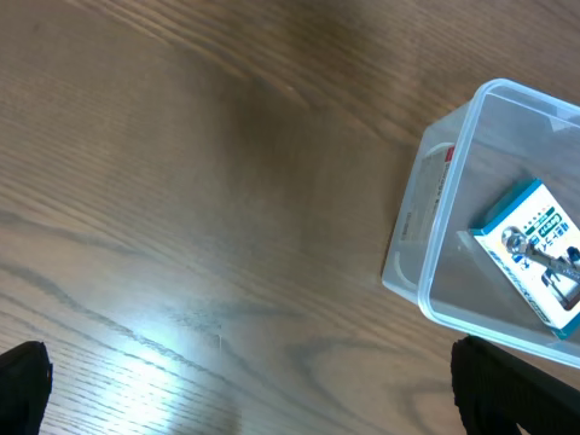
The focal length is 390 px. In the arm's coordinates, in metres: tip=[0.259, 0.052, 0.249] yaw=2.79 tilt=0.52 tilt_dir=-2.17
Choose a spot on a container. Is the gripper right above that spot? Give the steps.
Container: pixel (522, 137)
Spot straight below the gripper: (222, 269)
Error right in the image ≈ 0.288 m
Error up in the image ≈ 0.128 m
Image right, in the arm's axes = (cos(yaw), sin(yaw)) = (cos(2.79), sin(2.79)) = (-0.939, 0.344)
Image up, in the arm's axes = (-sin(yaw), cos(yaw)) = (-0.344, -0.939)
Move = error right × image right + error up × image up = 0.288 × (-0.939, 0.344) + 0.128 × (-0.344, -0.939) = (-0.314, -0.021) m
New position = tip + move = (0.259, 0.052) + (-0.314, -0.021) = (-0.055, 0.031) m
Distance to move = √((-0.314)² + (-0.021)²) = 0.315 m
Lined up (within 0.02 m)? 0.315 ≥ 0.02, so no
